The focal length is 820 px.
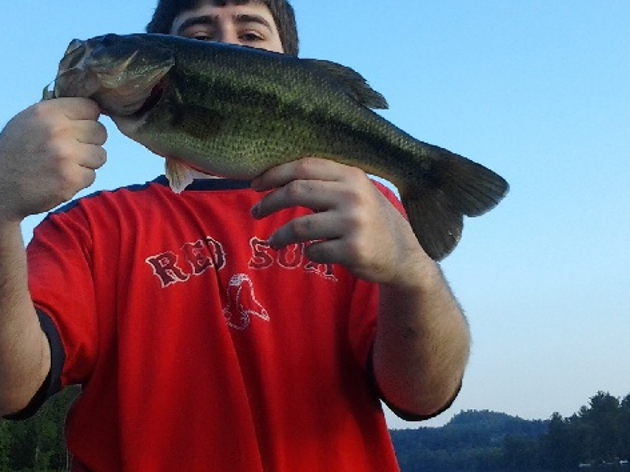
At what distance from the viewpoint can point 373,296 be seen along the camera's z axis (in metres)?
3.41

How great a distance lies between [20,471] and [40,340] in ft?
246

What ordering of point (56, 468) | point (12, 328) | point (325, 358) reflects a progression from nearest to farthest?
point (12, 328) < point (325, 358) < point (56, 468)

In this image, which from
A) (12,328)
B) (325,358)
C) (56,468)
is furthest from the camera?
(56,468)

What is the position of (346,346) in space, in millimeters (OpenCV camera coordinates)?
(124, 443, 3375)

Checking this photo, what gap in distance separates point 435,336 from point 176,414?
98 cm

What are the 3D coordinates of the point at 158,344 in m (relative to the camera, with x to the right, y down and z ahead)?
(-0.59, 0.41, 3.11)

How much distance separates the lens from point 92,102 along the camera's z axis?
8.36 feet

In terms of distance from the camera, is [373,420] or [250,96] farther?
[373,420]

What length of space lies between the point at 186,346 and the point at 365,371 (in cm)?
73

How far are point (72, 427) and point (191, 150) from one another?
119 centimetres

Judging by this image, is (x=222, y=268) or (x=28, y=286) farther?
(x=222, y=268)

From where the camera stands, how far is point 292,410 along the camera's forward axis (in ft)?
10.2

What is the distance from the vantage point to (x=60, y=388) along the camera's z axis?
2.95 metres

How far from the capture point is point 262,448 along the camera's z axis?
3030 mm

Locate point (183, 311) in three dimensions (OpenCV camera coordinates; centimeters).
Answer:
(-52, 30, 322)

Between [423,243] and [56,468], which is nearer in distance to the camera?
[423,243]

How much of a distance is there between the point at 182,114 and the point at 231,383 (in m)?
1.02

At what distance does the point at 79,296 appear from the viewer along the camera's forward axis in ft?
10.2

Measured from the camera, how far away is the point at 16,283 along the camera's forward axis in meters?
2.51

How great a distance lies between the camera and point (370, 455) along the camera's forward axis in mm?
3271

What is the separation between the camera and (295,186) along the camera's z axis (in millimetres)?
2600

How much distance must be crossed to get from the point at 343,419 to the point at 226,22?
1.97 metres
